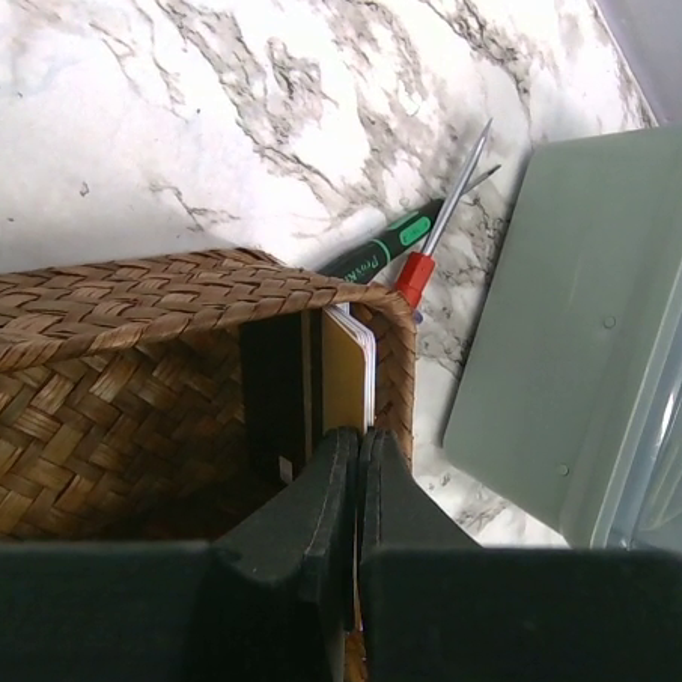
**Question:** Forward gap along the gripper's axis between gripper tips and the woven tray at pixel 73,395?
Options: 7 centimetres | 2 centimetres | 3 centimetres | 14 centimetres
**Answer:** 3 centimetres

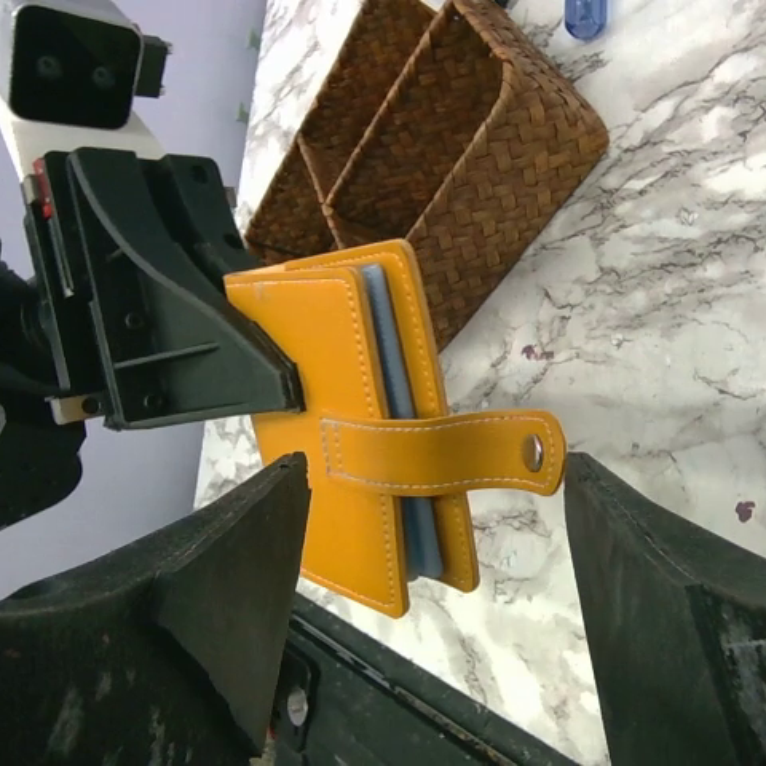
**Question:** Forward gap along the gripper's axis between gripper tips and the woven tray at pixel 444,136?
Options: 56 centimetres | 31 centimetres
**Answer:** 31 centimetres

